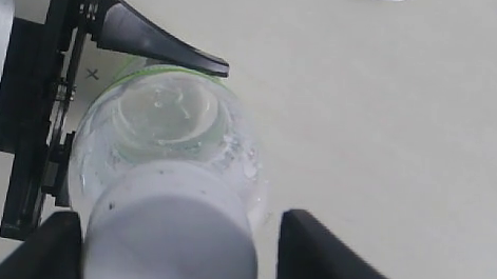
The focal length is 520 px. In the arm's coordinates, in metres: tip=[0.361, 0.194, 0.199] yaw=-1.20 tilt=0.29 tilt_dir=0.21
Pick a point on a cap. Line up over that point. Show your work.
Cap: at (170, 273)
Going straight down, the gripper lands at: (183, 250)
Error right in the picture ~ -0.005 m
Error up in the picture ~ 0.002 m
Picture right, in the arm's axes = (cos(yaw), sin(yaw)) = (cos(-1.20), sin(-1.20)) = (0.362, -0.932)
Picture up, in the arm's axes = (-sin(yaw), cos(yaw)) = (0.932, 0.362)
Move = error right * picture right + error up * picture up = -0.005 * (0.362, -0.932) + 0.002 * (0.932, 0.362) = (0.000, 0.005) m
Target = tip + move = (0.361, 0.194) + (0.000, 0.005) = (0.361, 0.199) m
Distance to move = sqrt(0.000**2 + 0.005**2) = 0.005 m
Lined up before moving (within 0.02 m)? 0.005 < 0.02, so yes
